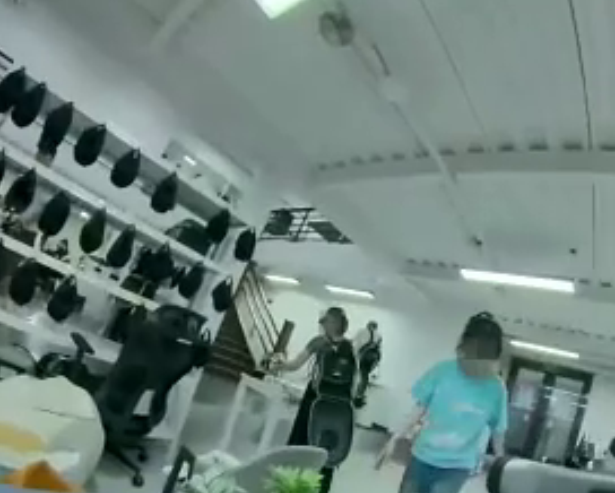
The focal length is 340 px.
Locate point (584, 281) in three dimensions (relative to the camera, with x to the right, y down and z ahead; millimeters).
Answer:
(2992, 247, 2938)

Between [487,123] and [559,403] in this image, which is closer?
[487,123]

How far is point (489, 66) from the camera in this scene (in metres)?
1.737

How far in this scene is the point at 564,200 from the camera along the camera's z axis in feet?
7.270

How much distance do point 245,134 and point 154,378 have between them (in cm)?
228.4

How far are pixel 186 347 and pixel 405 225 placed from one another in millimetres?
2816

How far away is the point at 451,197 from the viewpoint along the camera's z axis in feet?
9.600

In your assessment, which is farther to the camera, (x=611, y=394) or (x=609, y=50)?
(x=611, y=394)

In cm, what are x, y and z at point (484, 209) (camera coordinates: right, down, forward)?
(158.3, -40.5, 288.5)

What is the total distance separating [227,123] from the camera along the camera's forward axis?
3.185 metres

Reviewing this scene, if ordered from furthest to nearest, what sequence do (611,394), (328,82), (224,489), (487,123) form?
(611,394)
(328,82)
(487,123)
(224,489)

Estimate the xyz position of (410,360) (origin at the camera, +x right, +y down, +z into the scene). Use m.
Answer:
(1.481, 1.679, 4.700)

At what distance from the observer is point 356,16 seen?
1.916 m

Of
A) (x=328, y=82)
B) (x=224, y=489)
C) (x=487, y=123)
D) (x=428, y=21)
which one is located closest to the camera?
(x=224, y=489)

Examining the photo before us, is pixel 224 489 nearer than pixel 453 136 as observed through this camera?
Yes

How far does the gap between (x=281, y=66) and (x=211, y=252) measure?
145.7cm

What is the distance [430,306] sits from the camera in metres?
4.925

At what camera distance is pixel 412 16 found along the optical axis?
1.733 metres

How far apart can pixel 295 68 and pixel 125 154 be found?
129.3 cm

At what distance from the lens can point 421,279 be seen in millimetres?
4531

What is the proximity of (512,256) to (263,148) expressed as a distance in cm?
281.3

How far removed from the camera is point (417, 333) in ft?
15.930

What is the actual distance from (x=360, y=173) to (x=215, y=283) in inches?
62.46
